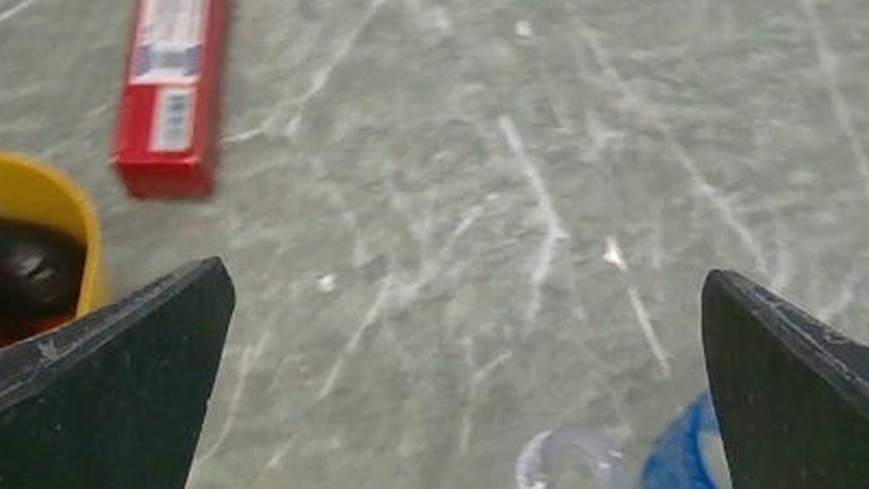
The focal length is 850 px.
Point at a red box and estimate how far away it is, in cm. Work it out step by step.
Position in the image: (172, 88)
Endpoints: (127, 64), (220, 71)
Apparent size = √((220 − 127)² + (71 − 64)²) = 93 px
Actual size ≈ 5.4 cm
Distance from the camera = focal length × actual size ÷ apparent size = 850 × 5.4 ÷ 93 = 49.4 cm
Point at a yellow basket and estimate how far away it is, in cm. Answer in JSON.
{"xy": [22, 190], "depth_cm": 38.5}
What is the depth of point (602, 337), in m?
0.501
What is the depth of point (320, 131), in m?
0.556
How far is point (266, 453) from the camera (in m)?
0.436
